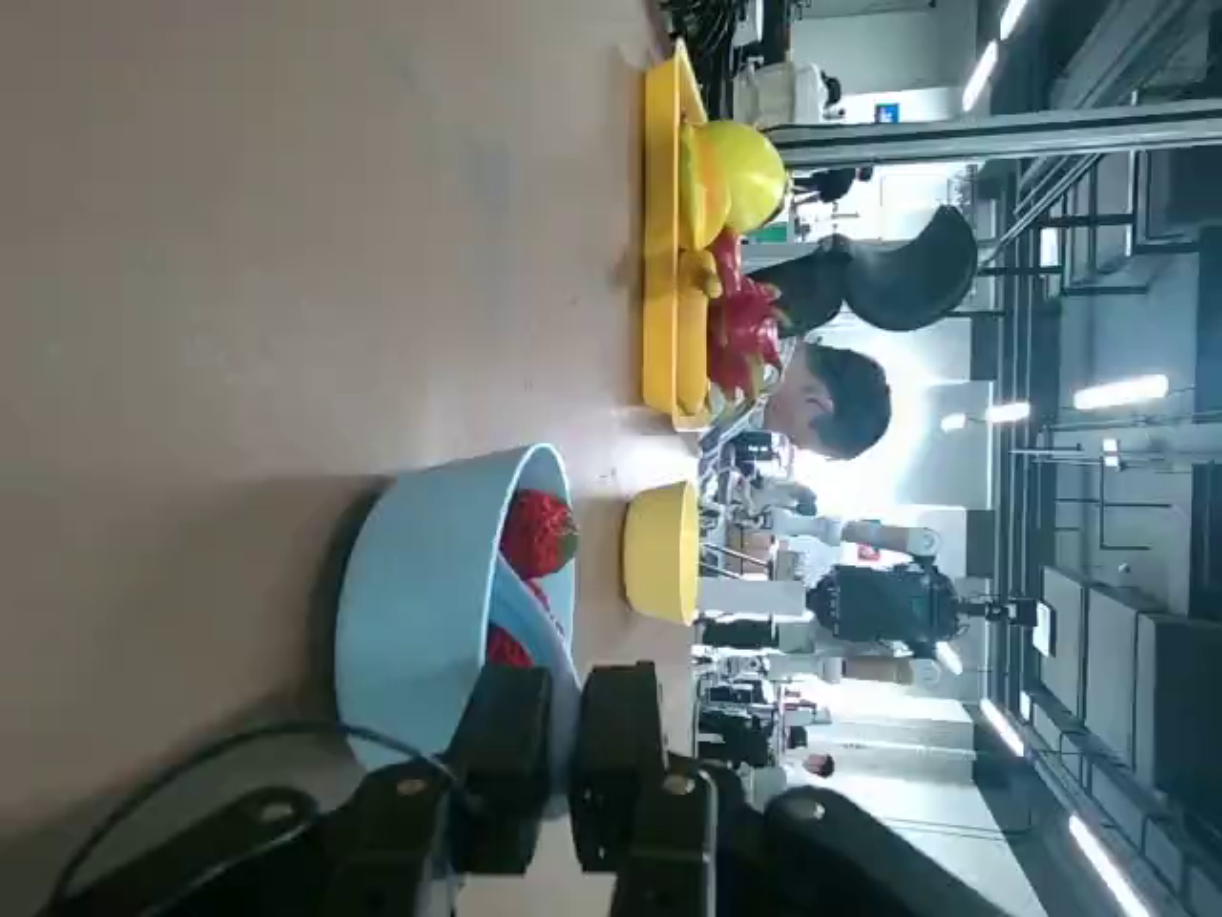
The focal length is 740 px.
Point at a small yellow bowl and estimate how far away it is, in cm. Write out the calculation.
Position in the image: (663, 520)
Edges: (660, 488), (660, 619)
Span in the image = 619 - 488 = 131 px
True span ≈ 10.2 cm
Distance = focal length · true span / span in the image = 740 · 10.2 / 131 = 57.6 cm
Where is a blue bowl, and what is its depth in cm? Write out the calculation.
Position in the image: (422, 564)
Edges: (361, 724), (494, 453)
Span in the image = √((494 - 361)² + (724 - 453)²) = 302 px
True span ≈ 8.2 cm
Distance = focal length · true span / span in the image = 740 · 8.2 / 302 = 20.1 cm
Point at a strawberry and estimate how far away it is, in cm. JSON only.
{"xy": [541, 530], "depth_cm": 24.0}
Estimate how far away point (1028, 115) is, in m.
0.89
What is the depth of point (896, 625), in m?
2.35
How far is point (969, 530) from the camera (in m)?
7.02
